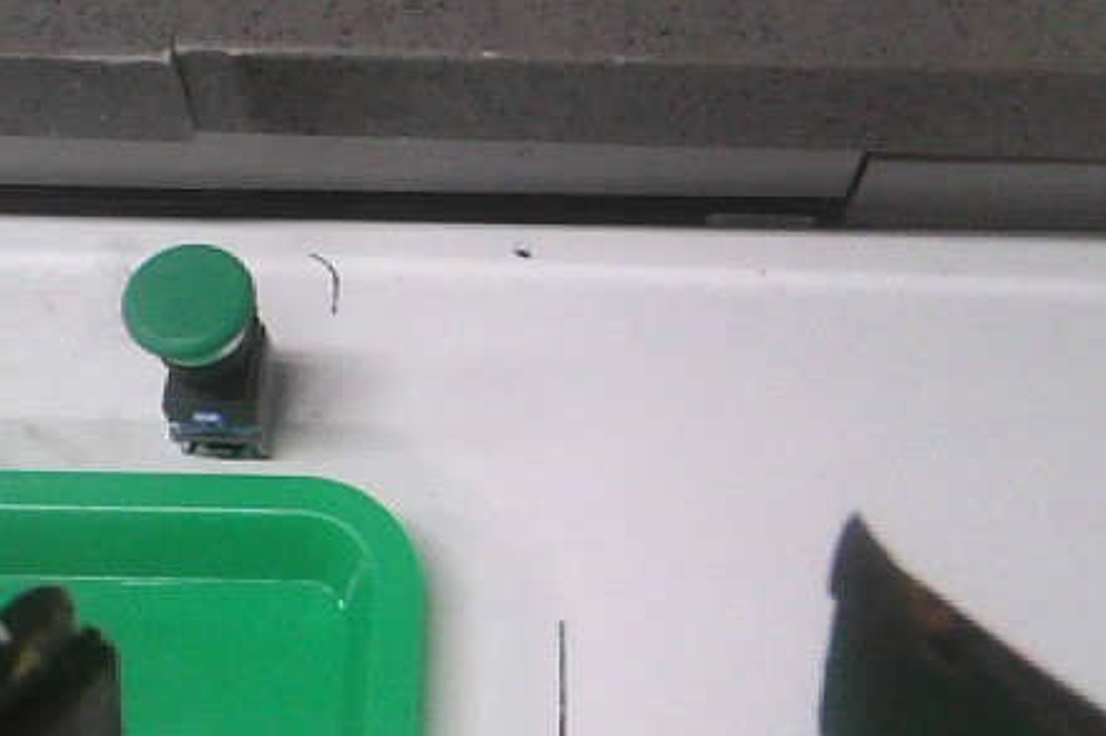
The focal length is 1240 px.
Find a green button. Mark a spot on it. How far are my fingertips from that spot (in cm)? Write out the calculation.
Where the fingertips would meet: at (467, 669), depth ≈ 11.7 cm
Green button: at (187, 296), depth ≈ 35.3 cm
Ahead = object depth - fingertip depth = 35.3 - 11.7 = 23.6 cm
Right of the fingertips ≈ -7.4 cm
Down from the fingertips ≈ -4.1 cm
Distance = sqrt(ahead^2 + right^2 + down^2) = sqrt(23.6^2 + (-7.4)^2 + (-4.1)^2) = 25.1 cm
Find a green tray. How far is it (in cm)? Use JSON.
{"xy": [255, 598], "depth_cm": 38.2}
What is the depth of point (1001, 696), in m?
0.087
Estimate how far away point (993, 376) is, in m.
0.418
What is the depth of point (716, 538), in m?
0.391
